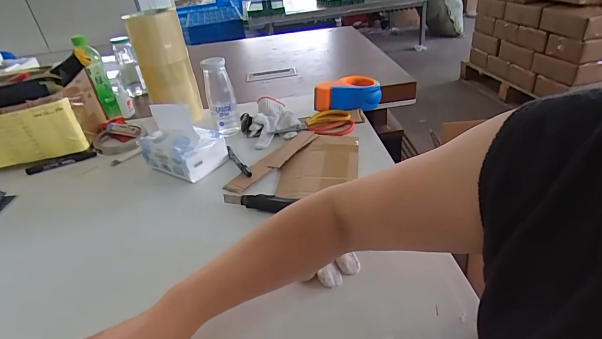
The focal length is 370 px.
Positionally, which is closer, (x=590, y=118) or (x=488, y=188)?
(x=590, y=118)

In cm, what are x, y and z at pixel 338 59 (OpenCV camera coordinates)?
(13.2, -38.8, 130.9)

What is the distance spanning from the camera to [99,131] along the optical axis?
2.867 feet

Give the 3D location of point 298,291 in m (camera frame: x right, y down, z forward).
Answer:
(-0.002, 0.146, 0.448)

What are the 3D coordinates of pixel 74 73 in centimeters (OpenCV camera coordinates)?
(-51.2, -21.7, 85.9)

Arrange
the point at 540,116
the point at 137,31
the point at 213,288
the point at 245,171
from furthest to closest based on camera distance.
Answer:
the point at 137,31 → the point at 245,171 → the point at 213,288 → the point at 540,116

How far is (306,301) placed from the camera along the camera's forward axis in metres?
0.44

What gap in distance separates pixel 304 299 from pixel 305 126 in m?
0.44

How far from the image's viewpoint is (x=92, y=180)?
0.73 metres

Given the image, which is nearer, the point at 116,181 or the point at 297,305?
the point at 297,305

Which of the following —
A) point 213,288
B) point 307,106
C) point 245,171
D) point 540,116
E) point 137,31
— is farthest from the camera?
point 307,106

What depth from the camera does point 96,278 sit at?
0.63m

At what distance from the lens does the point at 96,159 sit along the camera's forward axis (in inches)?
31.40

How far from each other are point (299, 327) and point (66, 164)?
2.129 feet

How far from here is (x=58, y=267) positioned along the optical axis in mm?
628

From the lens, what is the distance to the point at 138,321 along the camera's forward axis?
0.35 meters

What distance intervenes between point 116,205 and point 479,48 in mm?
2599

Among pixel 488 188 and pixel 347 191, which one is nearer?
pixel 488 188

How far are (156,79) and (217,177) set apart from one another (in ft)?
1.03

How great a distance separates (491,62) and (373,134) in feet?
7.01

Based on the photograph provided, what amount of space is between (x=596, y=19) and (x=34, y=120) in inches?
89.25

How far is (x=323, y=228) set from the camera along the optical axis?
39.6cm

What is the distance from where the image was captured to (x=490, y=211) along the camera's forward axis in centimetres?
27.0
